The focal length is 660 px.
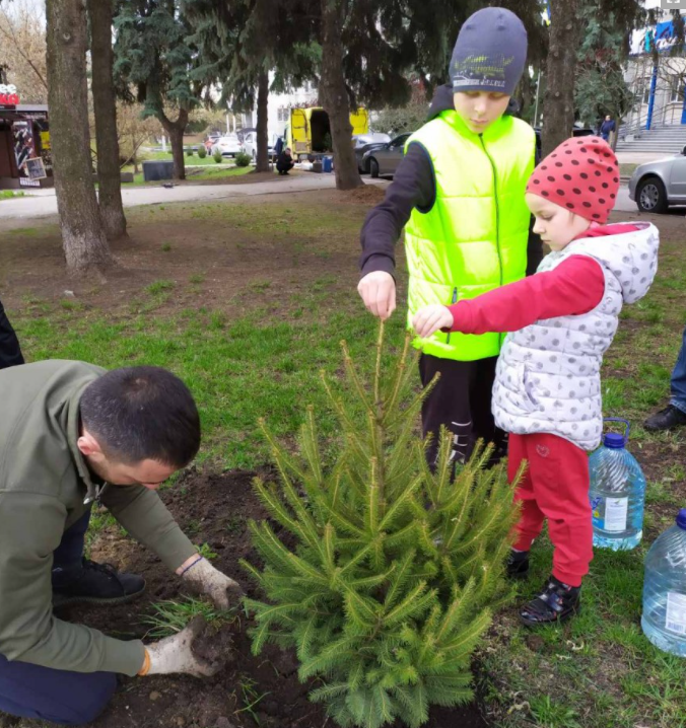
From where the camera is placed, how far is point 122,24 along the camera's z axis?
2198 cm

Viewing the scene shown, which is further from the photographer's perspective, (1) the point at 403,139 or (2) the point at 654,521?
(1) the point at 403,139

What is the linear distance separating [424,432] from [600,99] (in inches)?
1349

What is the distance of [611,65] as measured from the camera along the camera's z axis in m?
27.2

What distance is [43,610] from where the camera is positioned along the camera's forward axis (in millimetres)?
1820

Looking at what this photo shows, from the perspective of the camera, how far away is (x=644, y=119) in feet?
129

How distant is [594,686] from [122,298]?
20.0ft

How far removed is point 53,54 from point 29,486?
6626 mm

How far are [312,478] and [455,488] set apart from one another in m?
0.44

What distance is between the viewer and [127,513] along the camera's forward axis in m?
2.35

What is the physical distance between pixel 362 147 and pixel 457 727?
81.5 feet

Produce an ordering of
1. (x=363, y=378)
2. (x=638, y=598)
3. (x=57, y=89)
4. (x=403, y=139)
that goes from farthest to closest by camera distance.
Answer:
(x=403, y=139) → (x=57, y=89) → (x=363, y=378) → (x=638, y=598)

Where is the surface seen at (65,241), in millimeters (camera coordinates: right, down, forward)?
(-3232, -1424, 7684)

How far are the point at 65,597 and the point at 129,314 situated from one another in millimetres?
4334

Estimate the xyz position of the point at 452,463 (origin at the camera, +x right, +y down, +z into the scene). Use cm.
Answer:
(45, 41, 271)

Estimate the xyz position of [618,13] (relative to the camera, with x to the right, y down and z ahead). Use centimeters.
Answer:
(422, -537, 1010)

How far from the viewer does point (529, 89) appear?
16.2 metres

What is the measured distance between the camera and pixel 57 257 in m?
9.02

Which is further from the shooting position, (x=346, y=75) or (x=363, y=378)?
(x=346, y=75)

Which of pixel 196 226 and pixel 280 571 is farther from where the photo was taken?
pixel 196 226

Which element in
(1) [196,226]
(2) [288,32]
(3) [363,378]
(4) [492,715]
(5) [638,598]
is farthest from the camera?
(2) [288,32]

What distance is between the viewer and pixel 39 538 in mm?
1733

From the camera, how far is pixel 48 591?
186cm
